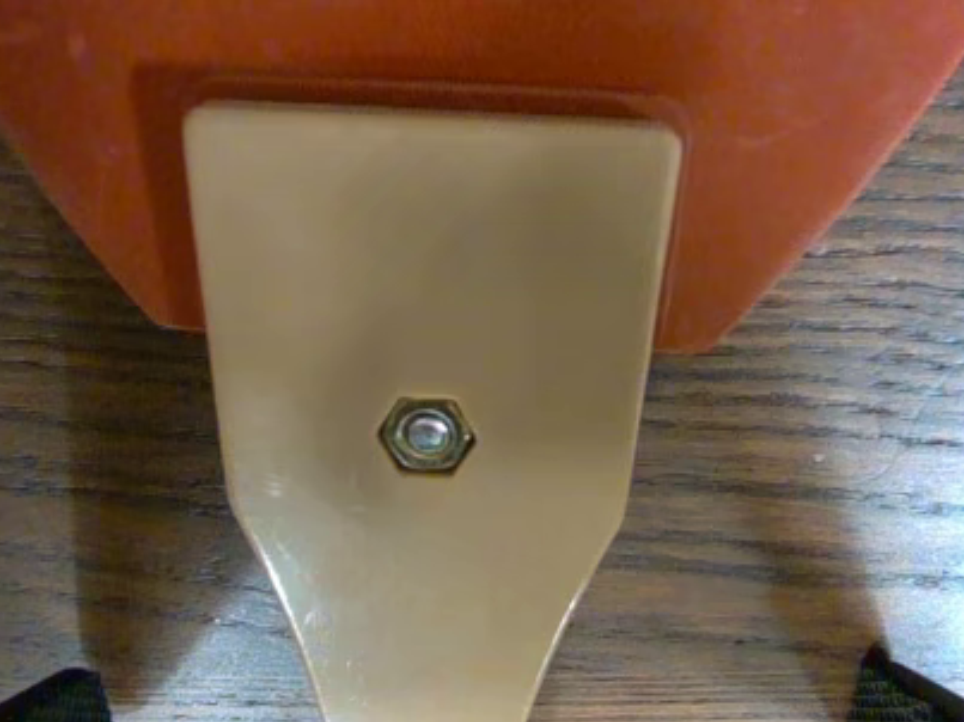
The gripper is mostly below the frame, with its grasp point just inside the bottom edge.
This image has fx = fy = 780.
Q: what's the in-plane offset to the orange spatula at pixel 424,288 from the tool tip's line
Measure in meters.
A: left by 0.003 metres and up by 0.057 metres
